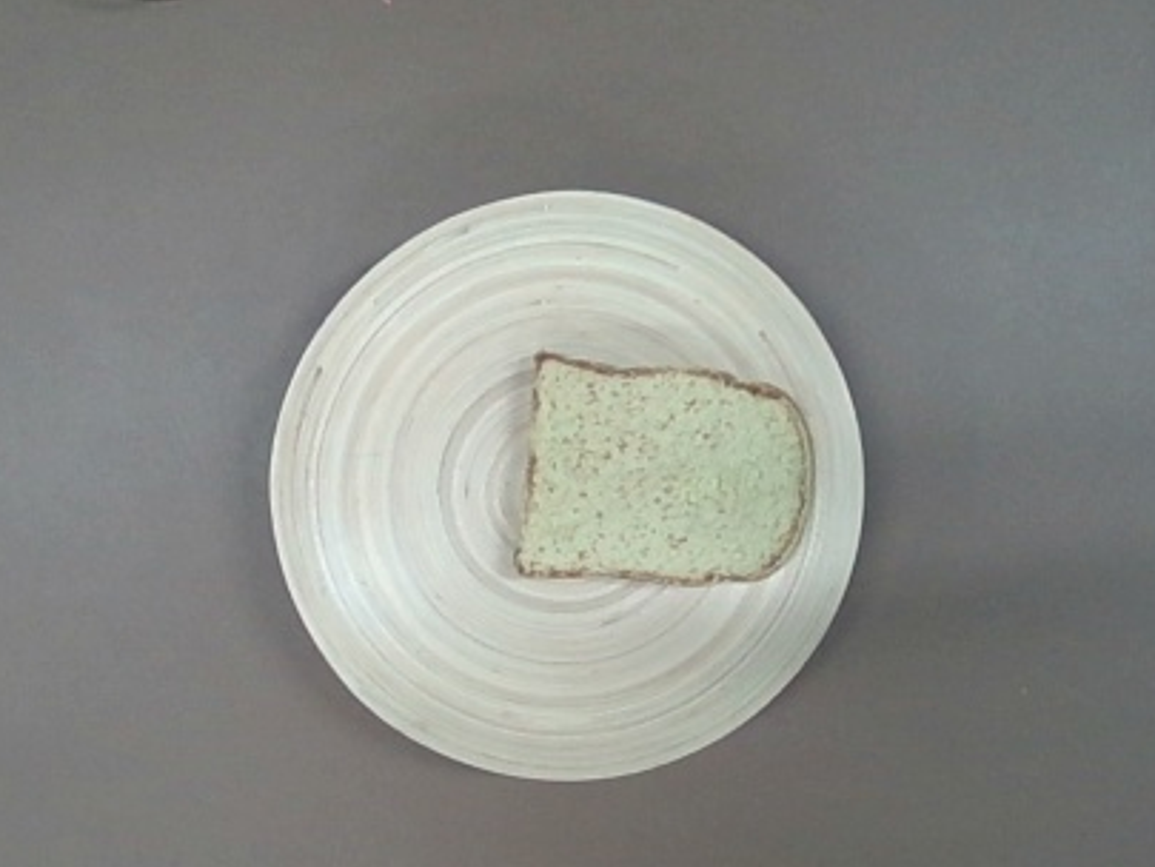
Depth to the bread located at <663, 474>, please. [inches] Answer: 22.5 in from the camera.
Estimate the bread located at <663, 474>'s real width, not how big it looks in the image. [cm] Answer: Approximately 14.5 cm.
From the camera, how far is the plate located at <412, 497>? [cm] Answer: About 60.0 cm from the camera.
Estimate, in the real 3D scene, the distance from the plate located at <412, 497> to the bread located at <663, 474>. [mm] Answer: I get 134 mm.
